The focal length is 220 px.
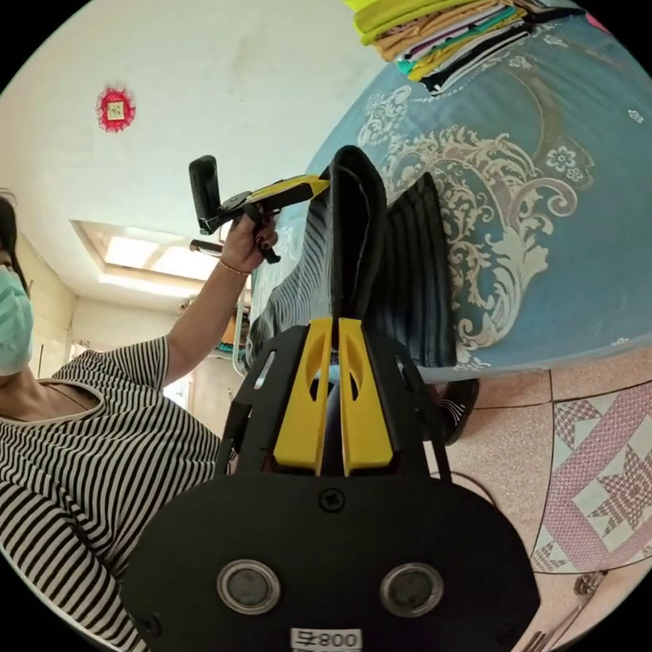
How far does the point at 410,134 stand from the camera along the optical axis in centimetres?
36.2

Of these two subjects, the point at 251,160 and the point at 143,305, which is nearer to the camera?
the point at 251,160

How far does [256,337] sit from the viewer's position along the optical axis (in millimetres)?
1022

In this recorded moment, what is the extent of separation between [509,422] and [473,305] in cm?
62.7

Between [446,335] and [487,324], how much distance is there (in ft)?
0.184

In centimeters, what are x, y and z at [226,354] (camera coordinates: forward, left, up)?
(287.3, 135.4, -37.9)

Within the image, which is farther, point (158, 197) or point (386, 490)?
point (158, 197)

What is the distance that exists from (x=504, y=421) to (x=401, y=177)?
0.776 m

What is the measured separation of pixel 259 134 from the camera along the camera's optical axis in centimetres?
79.2

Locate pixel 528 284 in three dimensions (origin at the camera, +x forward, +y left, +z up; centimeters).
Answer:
(17.4, -21.0, 4.3)

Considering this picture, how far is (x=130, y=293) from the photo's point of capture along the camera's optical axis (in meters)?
2.489

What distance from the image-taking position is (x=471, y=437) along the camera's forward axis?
65.4 centimetres

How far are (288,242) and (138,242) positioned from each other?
1.684m

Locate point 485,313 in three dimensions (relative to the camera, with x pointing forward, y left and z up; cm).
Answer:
(21.9, -18.2, 1.4)

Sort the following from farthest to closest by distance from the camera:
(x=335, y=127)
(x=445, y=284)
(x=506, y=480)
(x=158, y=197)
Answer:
(x=158, y=197), (x=335, y=127), (x=506, y=480), (x=445, y=284)

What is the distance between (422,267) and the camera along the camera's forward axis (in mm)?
308

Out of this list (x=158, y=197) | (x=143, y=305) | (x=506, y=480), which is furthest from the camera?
(x=143, y=305)

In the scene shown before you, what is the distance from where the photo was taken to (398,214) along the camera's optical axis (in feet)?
1.189

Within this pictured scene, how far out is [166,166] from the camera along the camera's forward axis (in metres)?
0.849

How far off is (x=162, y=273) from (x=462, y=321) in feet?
9.440

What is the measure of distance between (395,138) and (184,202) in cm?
132.7

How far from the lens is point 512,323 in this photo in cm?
19.3

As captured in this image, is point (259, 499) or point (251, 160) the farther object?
point (251, 160)
